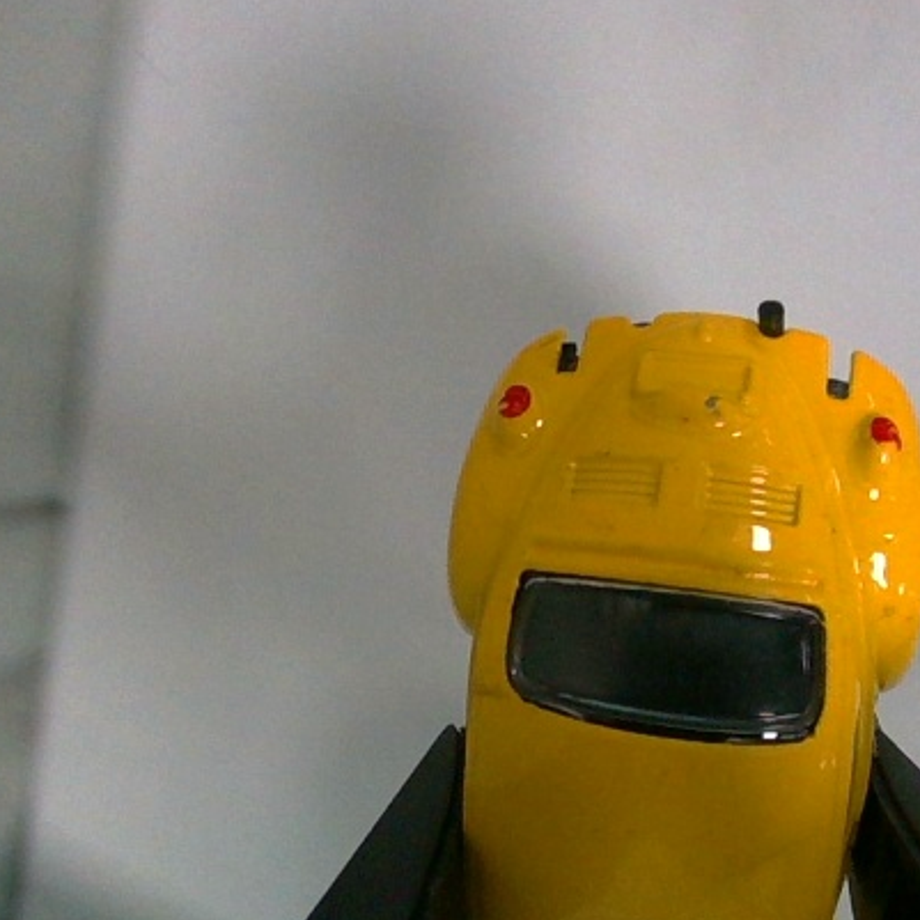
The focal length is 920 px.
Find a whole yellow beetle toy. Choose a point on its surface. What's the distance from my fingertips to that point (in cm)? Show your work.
Where the fingertips would meet: at (637, 734), depth ≈ 10.2 cm
Whole yellow beetle toy: at (691, 521), depth ≈ 7.8 cm
Ahead = object depth − fingertip depth = 7.8 − 10.2 = -2.4 cm
Right of the fingertips ≈ 0.3 cm
Down from the fingertips ≈ -2.3 cm
Distance = √(ahead² + right² + down²) = √((-2.4)² + 0.3² + (-2.3)²) = 3.3 cm
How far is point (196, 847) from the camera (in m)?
0.24
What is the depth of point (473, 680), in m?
0.08
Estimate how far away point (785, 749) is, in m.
0.07
